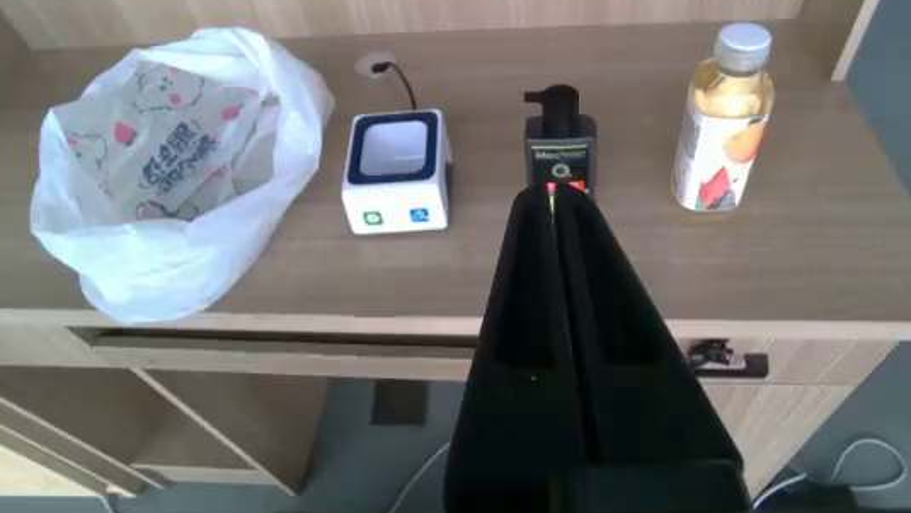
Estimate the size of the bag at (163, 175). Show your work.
Physical span: about 30.4 cm
Edge pixels: (72, 267), (287, 52)
Apparent span = sqrt((287 - 72)^2 + (267 - 52)^2) = 304 px
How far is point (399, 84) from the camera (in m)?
0.72
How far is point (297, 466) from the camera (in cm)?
110.9
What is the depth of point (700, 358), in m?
0.53
